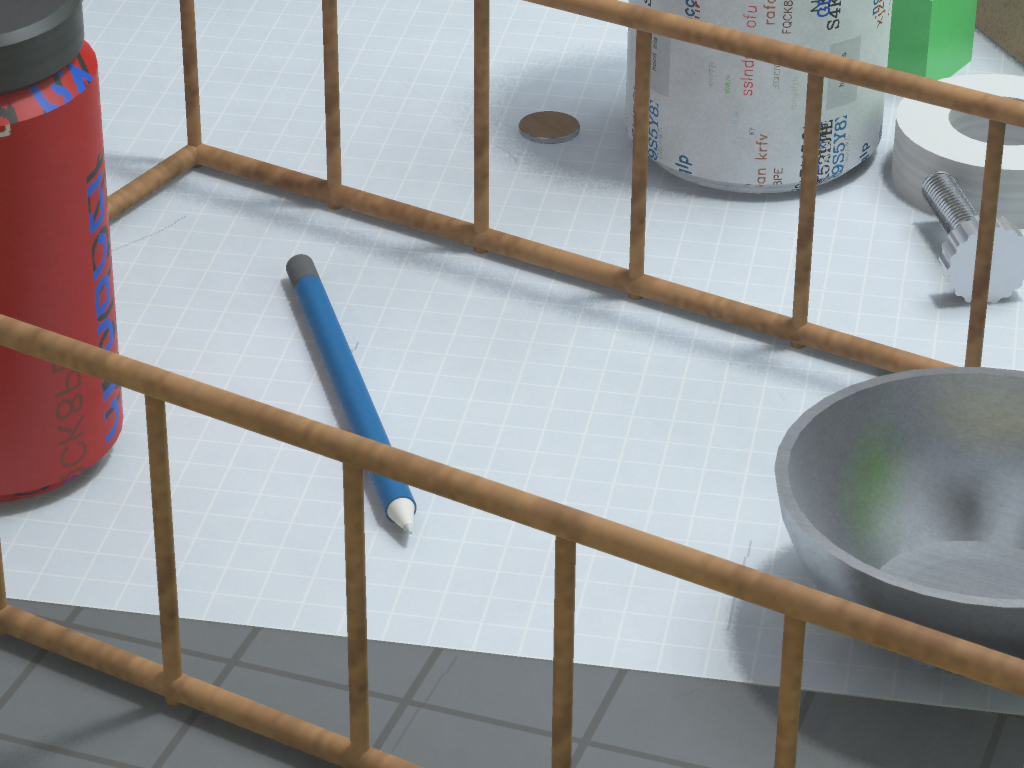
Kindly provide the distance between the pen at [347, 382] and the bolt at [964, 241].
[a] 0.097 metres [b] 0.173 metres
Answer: [b] 0.173 metres
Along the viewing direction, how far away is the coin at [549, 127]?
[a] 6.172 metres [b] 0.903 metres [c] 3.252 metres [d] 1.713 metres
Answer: [b] 0.903 metres
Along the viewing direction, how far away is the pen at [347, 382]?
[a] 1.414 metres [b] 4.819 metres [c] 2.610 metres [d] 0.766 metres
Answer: [d] 0.766 metres
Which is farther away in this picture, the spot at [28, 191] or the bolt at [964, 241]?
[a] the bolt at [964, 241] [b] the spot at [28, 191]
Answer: [a] the bolt at [964, 241]
